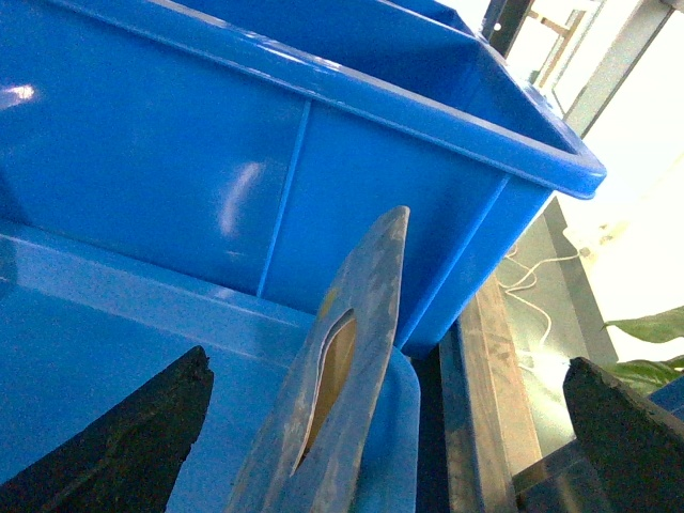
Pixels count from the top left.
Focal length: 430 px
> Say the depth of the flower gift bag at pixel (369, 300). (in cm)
10.9
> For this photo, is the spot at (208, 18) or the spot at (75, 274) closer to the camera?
spot at (208, 18)
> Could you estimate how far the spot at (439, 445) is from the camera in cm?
25.5
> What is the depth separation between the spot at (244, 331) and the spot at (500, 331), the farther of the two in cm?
7.8
